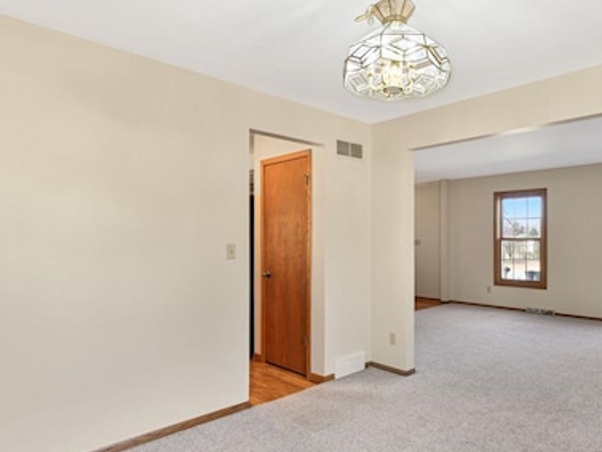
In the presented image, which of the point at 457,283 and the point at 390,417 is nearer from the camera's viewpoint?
the point at 390,417

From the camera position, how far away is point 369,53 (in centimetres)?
177

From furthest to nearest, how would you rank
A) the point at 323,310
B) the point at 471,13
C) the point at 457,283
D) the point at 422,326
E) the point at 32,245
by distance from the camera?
1. the point at 457,283
2. the point at 422,326
3. the point at 323,310
4. the point at 32,245
5. the point at 471,13

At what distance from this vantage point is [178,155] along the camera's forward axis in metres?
3.09

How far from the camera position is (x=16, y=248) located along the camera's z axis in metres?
2.54

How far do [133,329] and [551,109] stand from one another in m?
3.22

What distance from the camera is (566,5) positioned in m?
2.02

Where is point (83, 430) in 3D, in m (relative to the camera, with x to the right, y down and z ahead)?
(-1.25, 1.21, 2.70)

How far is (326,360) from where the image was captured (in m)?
3.87

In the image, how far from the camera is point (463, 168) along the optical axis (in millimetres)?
6965

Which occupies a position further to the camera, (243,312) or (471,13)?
(243,312)

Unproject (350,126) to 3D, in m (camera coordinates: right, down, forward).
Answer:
(0.51, -0.95, 4.14)

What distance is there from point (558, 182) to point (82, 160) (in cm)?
678

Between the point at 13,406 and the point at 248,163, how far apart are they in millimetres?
2034

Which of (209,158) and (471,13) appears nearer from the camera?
(471,13)

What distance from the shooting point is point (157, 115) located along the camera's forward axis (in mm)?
3021

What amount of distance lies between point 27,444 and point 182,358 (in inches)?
35.5

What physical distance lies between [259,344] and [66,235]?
8.39 feet

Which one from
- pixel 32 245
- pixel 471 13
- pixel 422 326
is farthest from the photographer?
pixel 422 326

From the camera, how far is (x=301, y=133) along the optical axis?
12.3ft

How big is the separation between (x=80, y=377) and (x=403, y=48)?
2.53 metres

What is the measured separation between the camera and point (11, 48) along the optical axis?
2.57 m

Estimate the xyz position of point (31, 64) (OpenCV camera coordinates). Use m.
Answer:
(-1.44, -0.88, 2.62)
